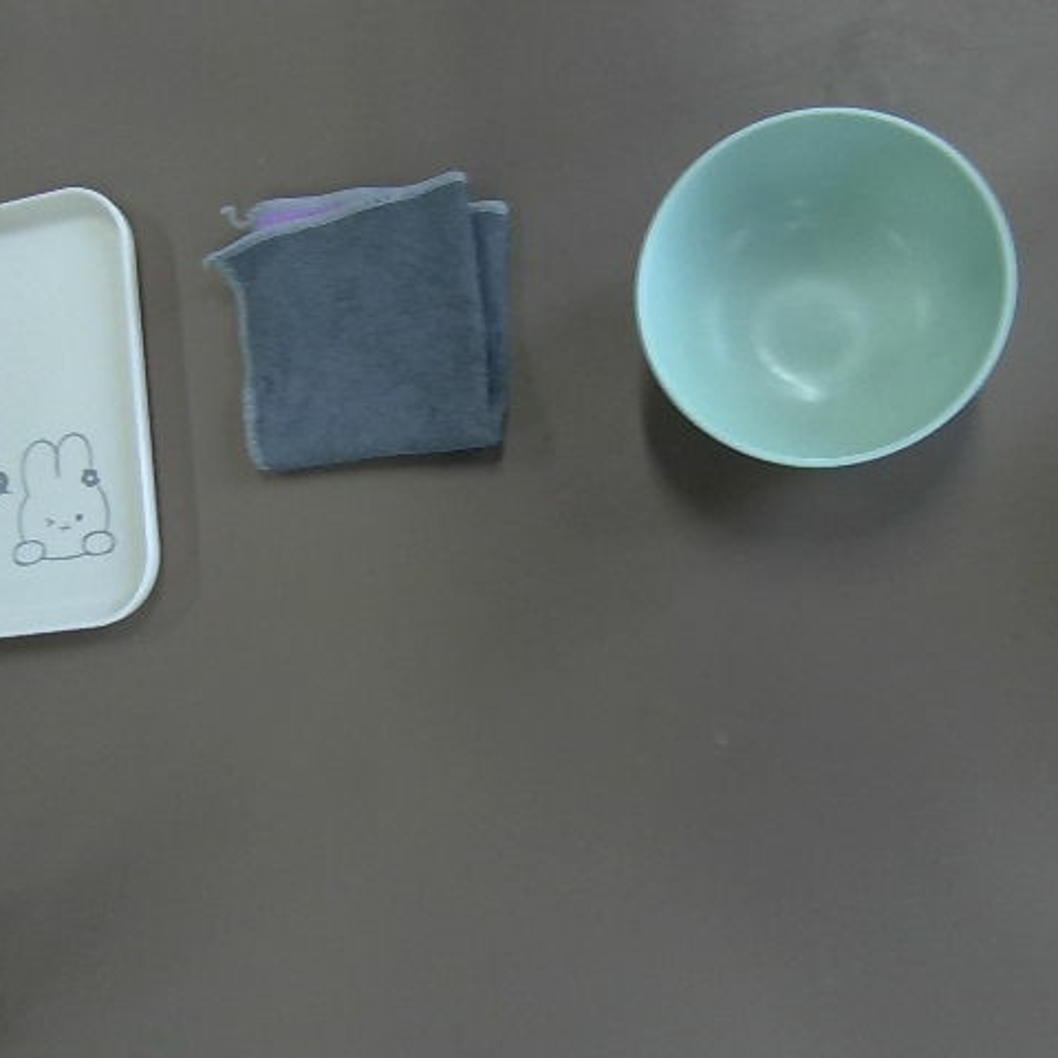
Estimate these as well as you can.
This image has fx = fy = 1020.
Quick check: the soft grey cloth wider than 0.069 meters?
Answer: yes
